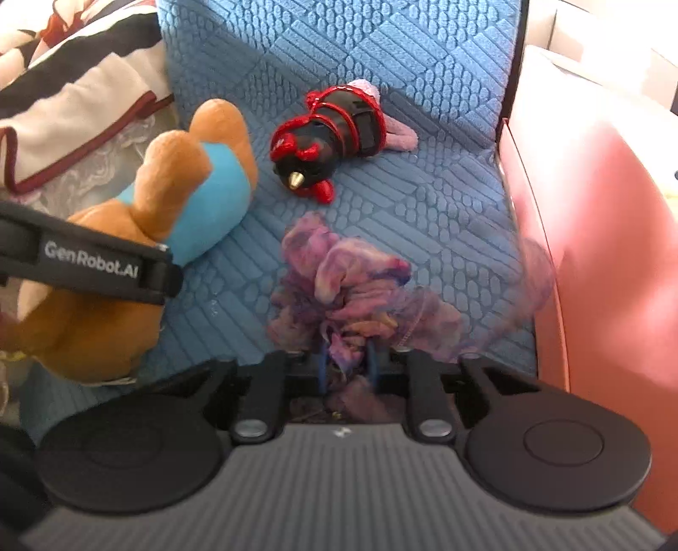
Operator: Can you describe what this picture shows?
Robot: A gripper holds a bunched purple and pink fabric over a blue quilted surface, with a plush toy, a black and red figure and a pink box-like object around it.
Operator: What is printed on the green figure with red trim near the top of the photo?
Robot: The figure is black, not green, and no printing is readable on it.
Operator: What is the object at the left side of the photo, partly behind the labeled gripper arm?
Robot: An orange-brown plush toy
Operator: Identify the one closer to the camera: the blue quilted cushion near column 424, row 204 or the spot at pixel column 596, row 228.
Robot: spot at pixel column 596, row 228
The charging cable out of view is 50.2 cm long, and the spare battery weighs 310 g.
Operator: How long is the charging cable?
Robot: The charging cable is 50.2 cm long.
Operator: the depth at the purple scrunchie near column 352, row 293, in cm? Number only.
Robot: 12.9
